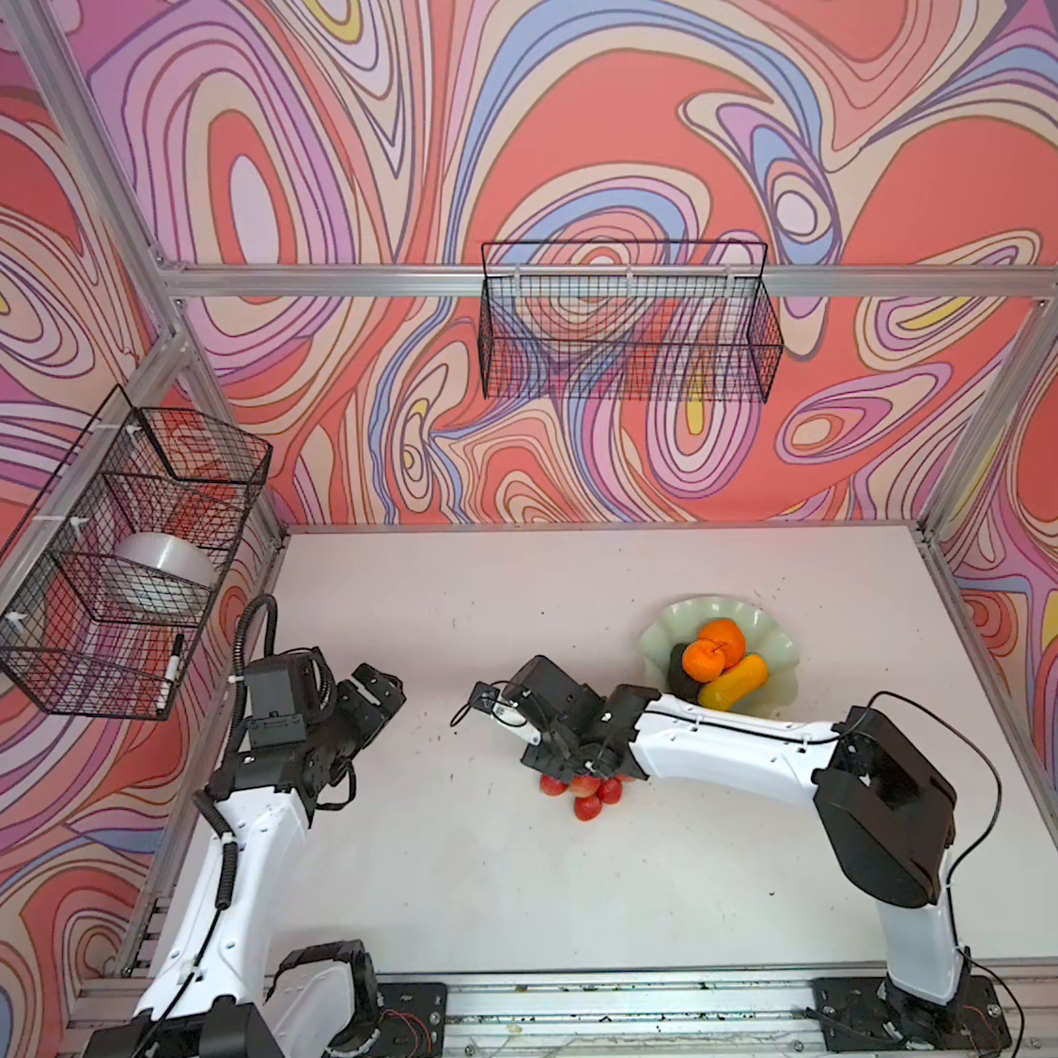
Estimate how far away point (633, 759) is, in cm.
62.7
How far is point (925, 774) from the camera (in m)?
0.525
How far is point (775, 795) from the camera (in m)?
0.551
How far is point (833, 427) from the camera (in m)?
1.141
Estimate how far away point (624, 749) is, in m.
0.621
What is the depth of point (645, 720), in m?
0.626
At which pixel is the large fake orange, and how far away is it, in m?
(727, 633), 1.025 m
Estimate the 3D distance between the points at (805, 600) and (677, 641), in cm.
24.2
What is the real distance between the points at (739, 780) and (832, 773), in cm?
9.2
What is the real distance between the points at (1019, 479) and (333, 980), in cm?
112.9
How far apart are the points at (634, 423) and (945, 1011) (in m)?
0.861
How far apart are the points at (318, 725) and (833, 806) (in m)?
0.484
